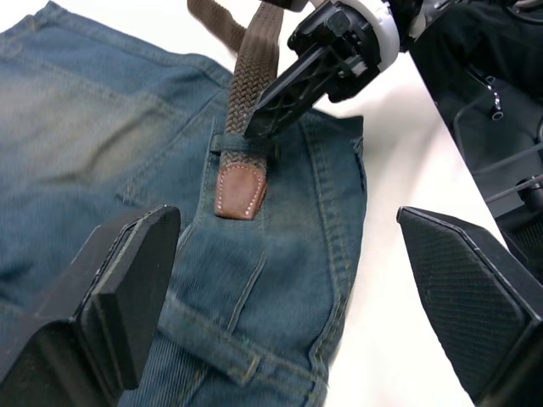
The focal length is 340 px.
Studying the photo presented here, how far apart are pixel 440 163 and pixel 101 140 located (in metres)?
0.312

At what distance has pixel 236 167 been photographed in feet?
0.806

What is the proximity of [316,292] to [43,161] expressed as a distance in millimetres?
237

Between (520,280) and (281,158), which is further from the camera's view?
(281,158)

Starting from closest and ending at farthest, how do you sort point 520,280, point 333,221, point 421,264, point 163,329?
point 520,280, point 421,264, point 163,329, point 333,221

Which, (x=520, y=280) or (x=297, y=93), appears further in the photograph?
(x=297, y=93)

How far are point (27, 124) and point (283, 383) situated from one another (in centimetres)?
29.8

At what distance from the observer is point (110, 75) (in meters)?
0.320

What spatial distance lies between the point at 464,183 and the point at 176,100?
0.918 feet

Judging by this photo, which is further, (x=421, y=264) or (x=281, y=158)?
(x=281, y=158)

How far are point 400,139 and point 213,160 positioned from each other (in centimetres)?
19.3

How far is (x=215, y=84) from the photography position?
32.3 cm

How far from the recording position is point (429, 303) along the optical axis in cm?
8.6

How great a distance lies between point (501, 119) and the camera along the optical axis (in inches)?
39.24

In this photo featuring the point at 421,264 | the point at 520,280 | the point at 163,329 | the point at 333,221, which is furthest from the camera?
the point at 333,221

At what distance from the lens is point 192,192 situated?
24.8 centimetres

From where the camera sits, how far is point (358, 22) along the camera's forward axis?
209 mm

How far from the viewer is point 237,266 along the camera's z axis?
0.703 feet

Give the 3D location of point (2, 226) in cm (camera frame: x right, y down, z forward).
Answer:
(-18.4, 1.6, 22.5)

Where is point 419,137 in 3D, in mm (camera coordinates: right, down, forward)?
(152, -68, 341)

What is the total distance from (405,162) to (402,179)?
0.081 feet

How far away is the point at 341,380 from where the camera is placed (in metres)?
0.198

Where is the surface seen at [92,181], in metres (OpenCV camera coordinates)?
(-0.138, -0.017, 0.255)
